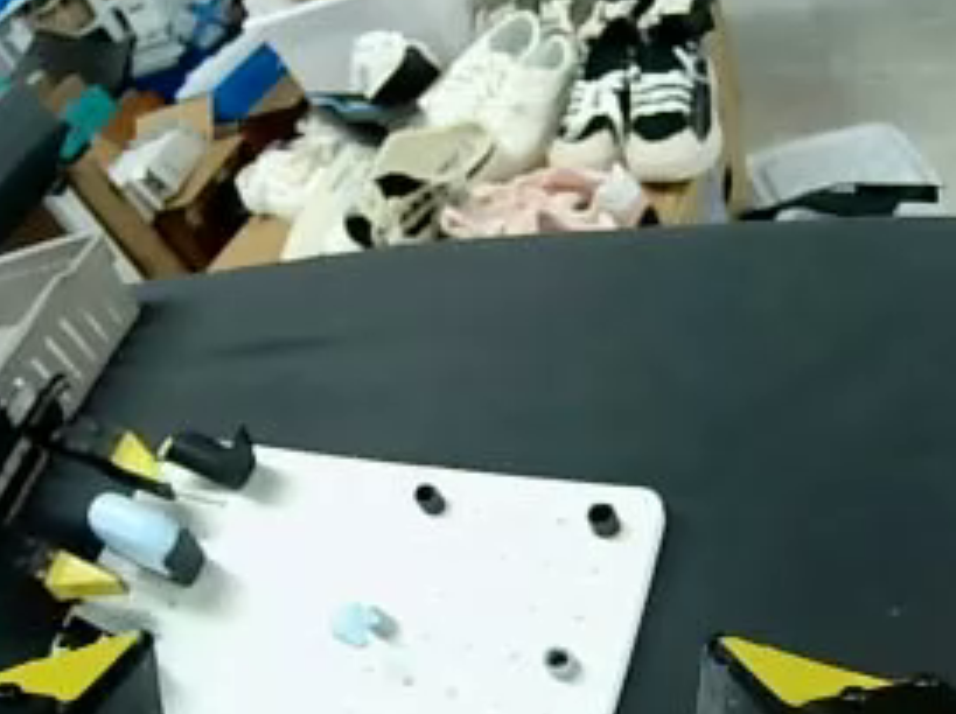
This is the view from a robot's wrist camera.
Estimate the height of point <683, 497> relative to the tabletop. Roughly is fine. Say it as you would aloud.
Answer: zero centimetres
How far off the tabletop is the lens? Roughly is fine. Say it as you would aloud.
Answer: twenty-seven centimetres
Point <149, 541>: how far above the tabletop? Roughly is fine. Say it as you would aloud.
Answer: five centimetres
